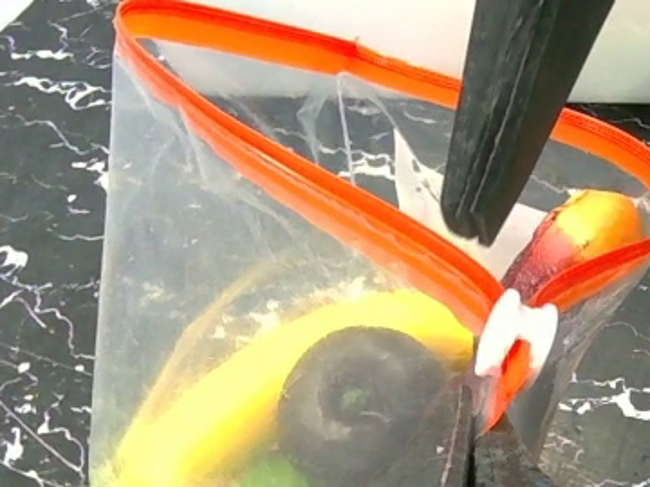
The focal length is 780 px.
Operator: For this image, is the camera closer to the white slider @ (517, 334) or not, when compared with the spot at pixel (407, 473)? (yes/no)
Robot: no
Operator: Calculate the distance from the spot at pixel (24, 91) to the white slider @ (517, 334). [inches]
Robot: approx 24.5 in
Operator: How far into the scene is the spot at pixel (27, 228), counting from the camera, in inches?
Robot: Roughly 22.5 in from the viewpoint.
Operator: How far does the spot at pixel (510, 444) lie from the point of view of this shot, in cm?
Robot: Its depth is about 11.3 cm.
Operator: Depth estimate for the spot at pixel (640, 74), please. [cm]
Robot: That's 46.6 cm.
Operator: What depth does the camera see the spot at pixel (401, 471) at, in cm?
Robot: Maybe 10.4 cm.
